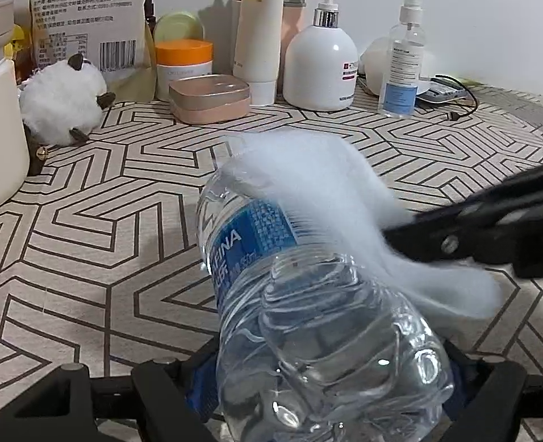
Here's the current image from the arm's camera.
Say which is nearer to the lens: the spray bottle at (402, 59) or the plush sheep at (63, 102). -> plush sheep
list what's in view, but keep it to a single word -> bottles
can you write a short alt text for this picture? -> a clear plastic bottle with a blue label lies on a line-patterned tabletop, with toiletries and a fluffy white toy behind it.
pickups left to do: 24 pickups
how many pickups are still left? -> 24 pickups
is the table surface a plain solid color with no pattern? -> no, it's patterned with lines
